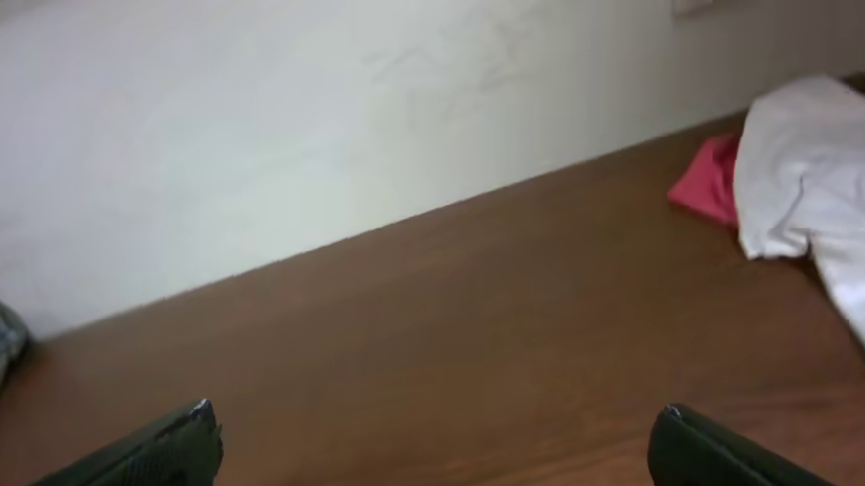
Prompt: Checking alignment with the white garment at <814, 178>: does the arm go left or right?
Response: Right.

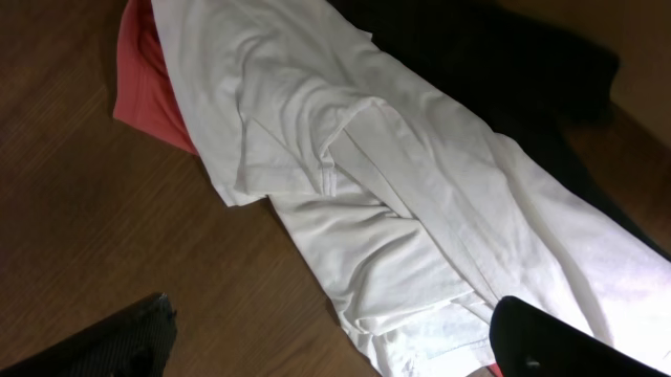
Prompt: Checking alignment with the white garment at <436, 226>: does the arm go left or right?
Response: Right.

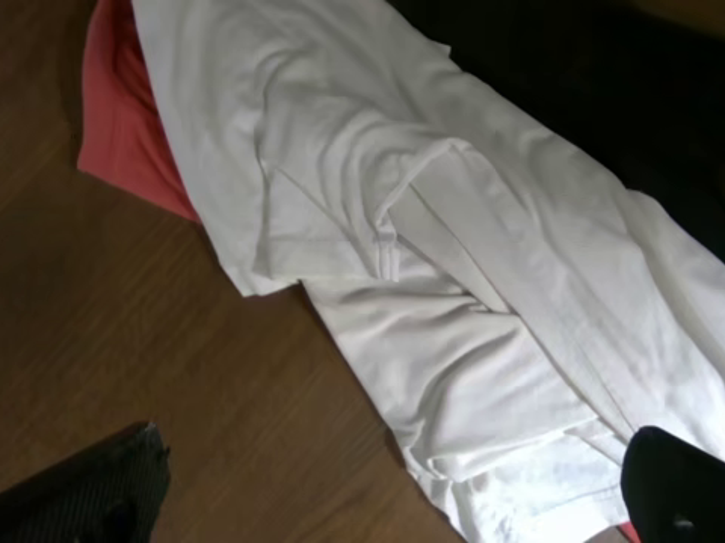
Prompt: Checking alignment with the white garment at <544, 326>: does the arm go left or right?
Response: Right.

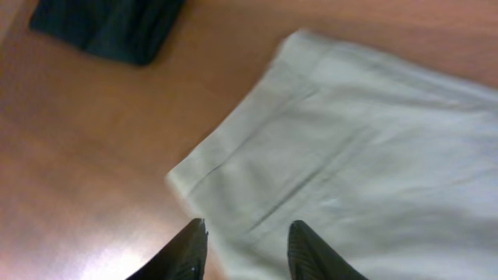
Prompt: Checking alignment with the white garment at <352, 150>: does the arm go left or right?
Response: Right.

